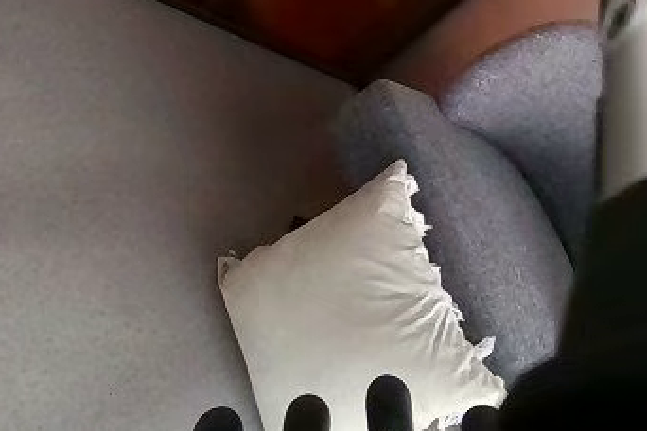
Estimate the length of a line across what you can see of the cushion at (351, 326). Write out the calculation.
Real span ~ 35.7 cm
Opposite edges: (251, 373), (441, 285)
Span in the image = sqrt((441 - 251)**2 + (373 - 285)**2) = 209 px
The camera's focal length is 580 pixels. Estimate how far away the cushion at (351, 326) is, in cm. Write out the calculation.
Depth = focal length * real span / span in the image = 580 * 35.7 / 209 = 99.1 cm
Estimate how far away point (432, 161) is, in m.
1.040
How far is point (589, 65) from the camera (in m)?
1.269
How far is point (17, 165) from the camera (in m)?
0.903
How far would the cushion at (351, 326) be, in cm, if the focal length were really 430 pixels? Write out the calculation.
Depth = focal length * real span / span in the image = 430 * 35.7 / 209 = 73.4 cm
